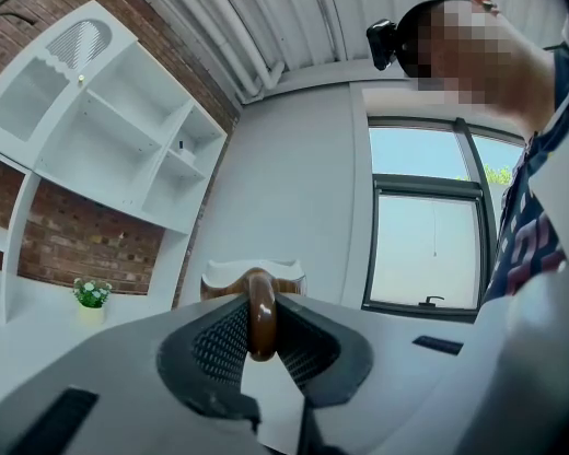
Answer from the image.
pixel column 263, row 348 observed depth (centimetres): 9.3
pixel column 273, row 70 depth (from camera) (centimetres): 112.7
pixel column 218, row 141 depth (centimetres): 88.1
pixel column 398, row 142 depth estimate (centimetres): 119.6
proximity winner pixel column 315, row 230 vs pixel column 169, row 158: pixel column 169, row 158
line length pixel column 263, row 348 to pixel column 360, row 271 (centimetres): 78.3
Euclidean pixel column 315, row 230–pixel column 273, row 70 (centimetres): 147.1
